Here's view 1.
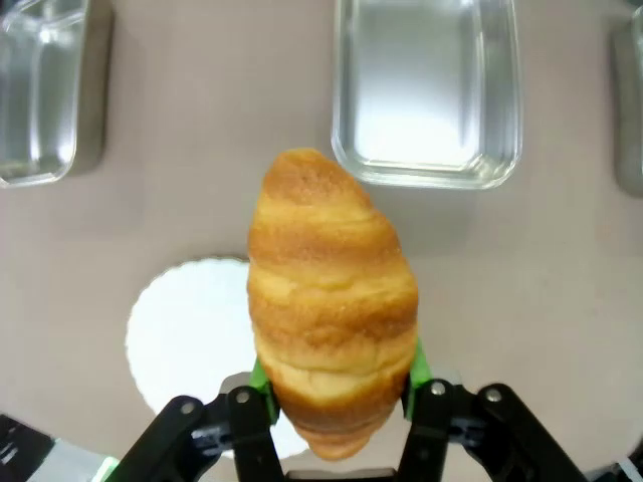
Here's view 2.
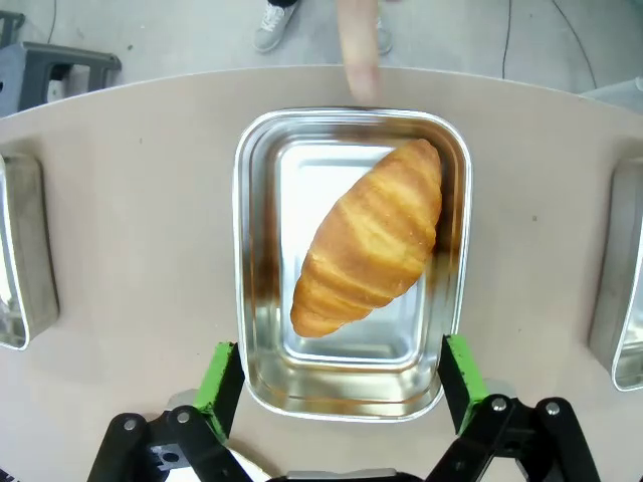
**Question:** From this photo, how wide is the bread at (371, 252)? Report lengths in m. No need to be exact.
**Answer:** 0.07 m wide.

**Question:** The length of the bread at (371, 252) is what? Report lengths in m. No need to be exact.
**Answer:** Around 0.13 m, longest side.

